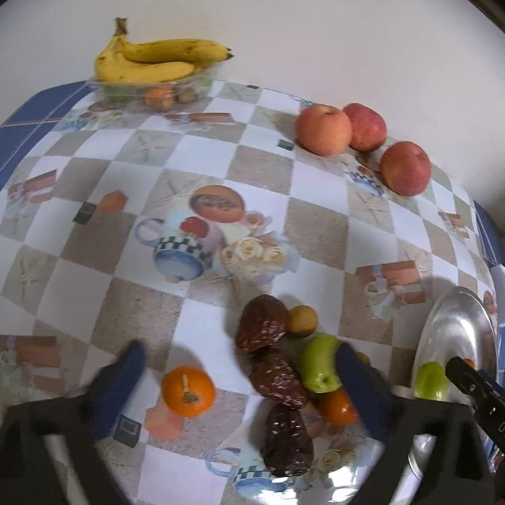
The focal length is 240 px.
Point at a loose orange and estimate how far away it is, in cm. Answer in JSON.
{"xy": [187, 390], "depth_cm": 13.3}
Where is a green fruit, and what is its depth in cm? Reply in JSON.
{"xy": [319, 363], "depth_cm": 14.0}
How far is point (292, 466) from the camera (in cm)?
11.9
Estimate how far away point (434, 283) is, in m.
0.22
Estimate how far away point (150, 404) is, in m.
0.15
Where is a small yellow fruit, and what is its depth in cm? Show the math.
Pixel: (302, 319)
Opposite edges: (303, 336), (304, 305)
Size in pixels = √((304 - 303)² + (336 - 305)²) = 31 px
Actual size ≈ 2.4 cm
Distance = focal length · actual size / size in pixels = 240 · 2.4 / 31 = 18.6 cm
